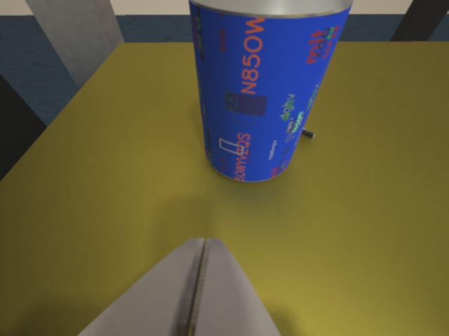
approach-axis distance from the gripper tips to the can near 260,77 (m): 0.02
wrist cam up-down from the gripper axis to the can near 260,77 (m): up 0.07
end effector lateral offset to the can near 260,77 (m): right 0.02
